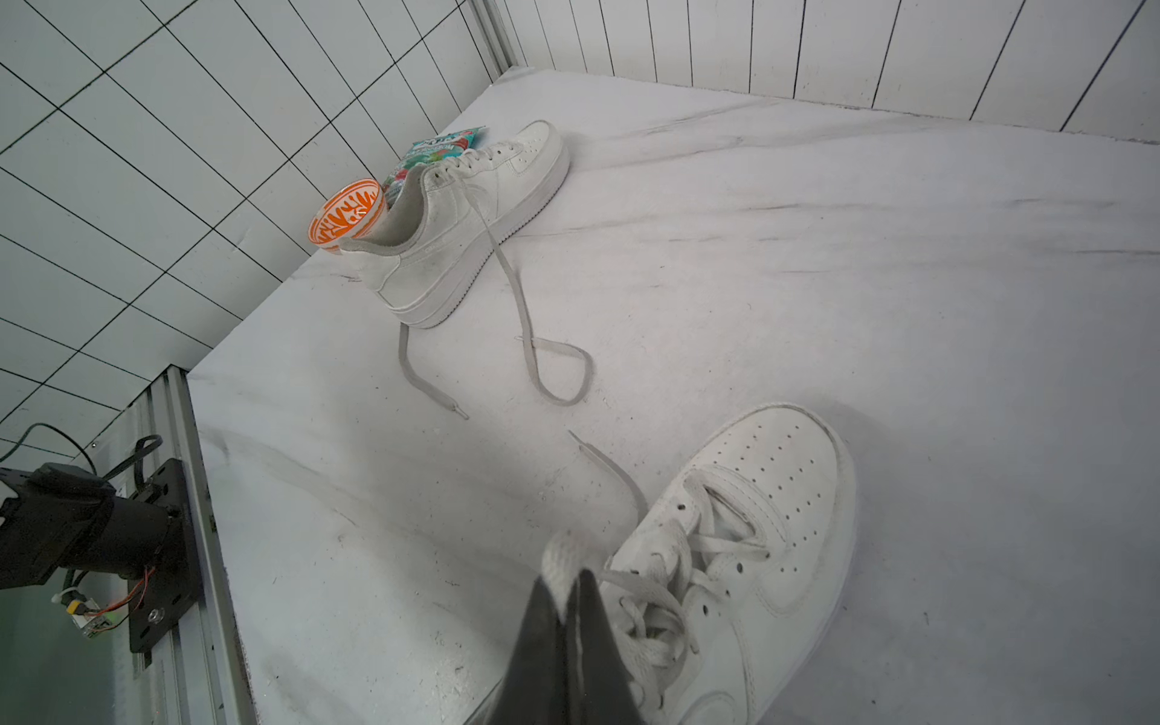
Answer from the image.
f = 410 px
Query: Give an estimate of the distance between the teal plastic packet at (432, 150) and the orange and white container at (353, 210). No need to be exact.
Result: 6 inches.
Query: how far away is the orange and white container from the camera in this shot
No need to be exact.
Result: 22 inches.
